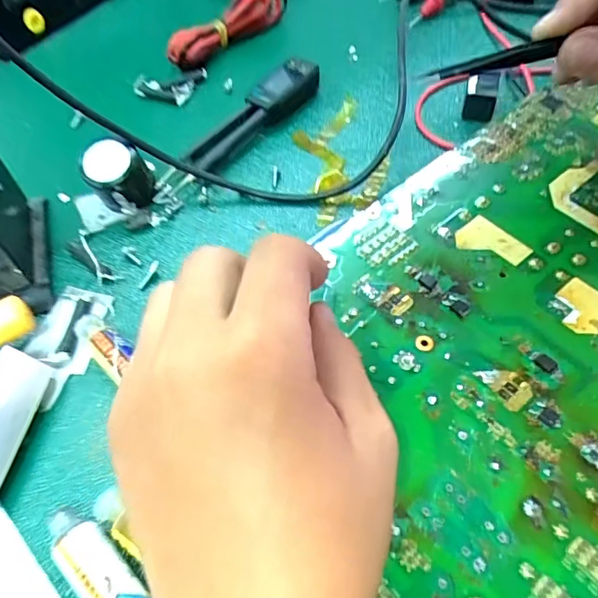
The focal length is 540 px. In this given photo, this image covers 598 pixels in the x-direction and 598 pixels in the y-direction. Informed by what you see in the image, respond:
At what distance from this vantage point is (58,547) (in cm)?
21.1

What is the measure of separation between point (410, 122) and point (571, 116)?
97mm

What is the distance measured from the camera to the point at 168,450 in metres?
0.140

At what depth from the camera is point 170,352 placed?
14.6cm

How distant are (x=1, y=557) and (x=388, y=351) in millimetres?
183

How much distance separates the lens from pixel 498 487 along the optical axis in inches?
7.73

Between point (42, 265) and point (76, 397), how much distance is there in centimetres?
8.4

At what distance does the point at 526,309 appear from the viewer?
0.239 m

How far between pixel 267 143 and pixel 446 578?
0.280m

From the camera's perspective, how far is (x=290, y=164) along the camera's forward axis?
0.353 m

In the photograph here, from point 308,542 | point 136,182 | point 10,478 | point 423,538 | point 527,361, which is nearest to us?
point 308,542

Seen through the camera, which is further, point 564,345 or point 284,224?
point 284,224

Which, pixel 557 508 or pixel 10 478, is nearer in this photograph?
pixel 557 508

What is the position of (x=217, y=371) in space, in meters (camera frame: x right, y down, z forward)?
(-0.020, 0.018, 0.134)

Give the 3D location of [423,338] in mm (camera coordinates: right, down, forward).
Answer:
(54, 17, 234)

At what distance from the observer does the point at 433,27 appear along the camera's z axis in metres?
0.440

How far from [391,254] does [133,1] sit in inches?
15.87

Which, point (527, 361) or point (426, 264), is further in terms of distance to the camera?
point (426, 264)

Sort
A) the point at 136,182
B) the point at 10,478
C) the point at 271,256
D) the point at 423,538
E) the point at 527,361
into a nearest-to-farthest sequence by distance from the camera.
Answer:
1. the point at 271,256
2. the point at 423,538
3. the point at 527,361
4. the point at 10,478
5. the point at 136,182

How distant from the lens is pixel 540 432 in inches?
8.15

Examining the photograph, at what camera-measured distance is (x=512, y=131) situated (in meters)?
0.308

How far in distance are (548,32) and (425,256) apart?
10.9 cm

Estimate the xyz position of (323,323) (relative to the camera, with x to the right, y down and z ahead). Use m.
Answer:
(0.009, 0.009, 0.192)
